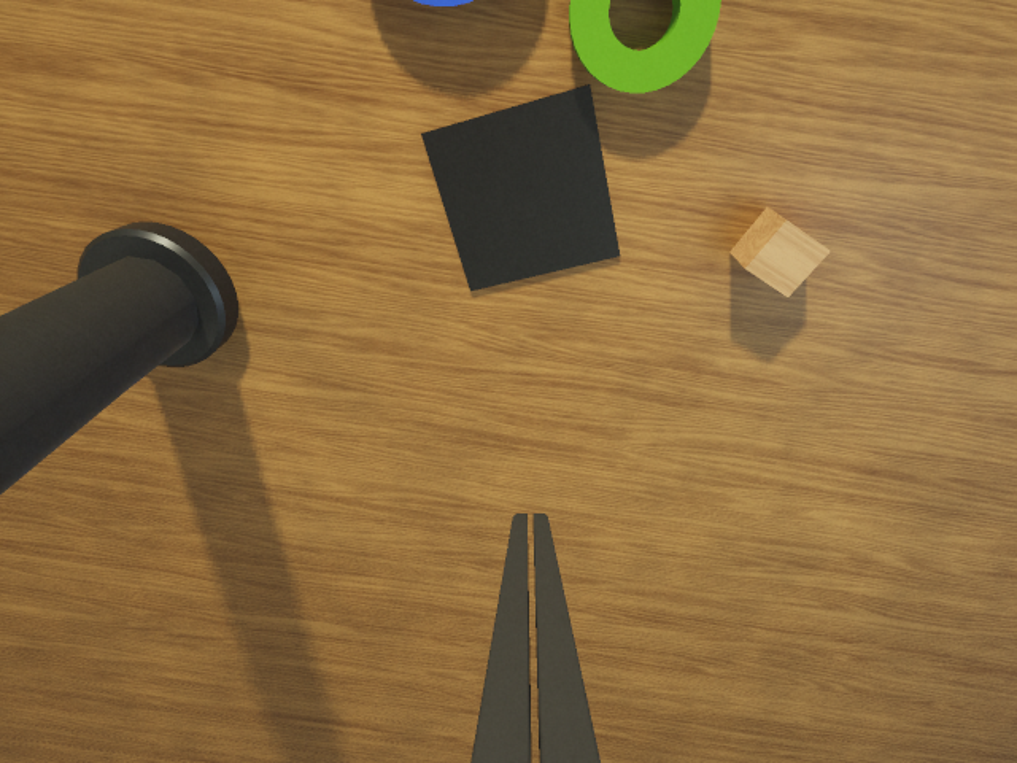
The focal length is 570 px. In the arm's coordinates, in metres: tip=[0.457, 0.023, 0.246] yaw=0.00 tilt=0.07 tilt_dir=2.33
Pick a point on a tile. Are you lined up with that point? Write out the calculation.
Tile: at (525, 189)
Where the gripper would land: (544, 207)
Error right in the picture: about -0.011 m
Error up in the picture: about 0.010 m
Picture right, in the arm's axes = (cos(yaw), sin(yaw)) = (cos(0.00), sin(0.00)) = (1.000, 0.000)
Picture up, in the arm's axes = (-sin(yaw), cos(yaw)) = (0.000, 1.000)
Move = error right * picture right + error up * picture up = -0.011 * (1.000, 0.000) + 0.010 * (0.000, 1.000) = (-0.011, 0.010) m
New position = tip + move = (0.457, 0.023) + (-0.011, 0.010) = (0.446, 0.033) m
Distance to move = sqrt((-0.011)^2 + 0.010^2) = 0.015 m
Lined up (within 0.02 m)? 0.015 < 0.02, so yes
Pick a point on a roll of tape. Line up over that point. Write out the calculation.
Roll of tape: at (647, 64)
Where the gripper would land: (544, 207)
Error right in the picture: about 0.048 m
Error up in the picture: about 0.069 m
Picture right, in the arm's axes = (cos(yaw), sin(yaw)) = (cos(0.00), sin(0.00)) = (1.000, 0.000)
Picture up, in the arm's axes = (-sin(yaw), cos(yaw)) = (0.000, 1.000)
Move = error right * picture right + error up * picture up = 0.048 * (1.000, 0.000) + 0.069 * (0.000, 1.000) = (0.048, 0.069) m
New position = tip + move = (0.457, 0.023) + (0.048, 0.069) = (0.505, 0.092) m
Distance to move = sqrt(0.048^2 + 0.069^2) = 0.084 m
Lined up before the move (within 0.02 m)? 0.084 >= 0.02, so no
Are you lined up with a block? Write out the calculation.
Block: at (779, 251)
Where the gripper would land: (544, 207)
Error right in the picture: about 0.122 m
Error up in the picture: about -0.019 m
Picture right, in the arm's axes = (cos(yaw), sin(yaw)) = (cos(0.00), sin(0.00)) = (1.000, 0.000)
Picture up, in the arm's axes = (-sin(yaw), cos(yaw)) = (0.000, 1.000)
Move = error right * picture right + error up * picture up = 0.122 * (1.000, 0.000) + (-0.019) * (0.000, 1.000) = (0.122, -0.019) m
New position = tip + move = (0.457, 0.023) + (0.122, -0.019) = (0.579, 0.004) m
Distance to move = sqrt(0.122^2 + (-0.019)^2) = 0.123 m
Lined up (within 0.02 m)? 0.123 >= 0.02, so no
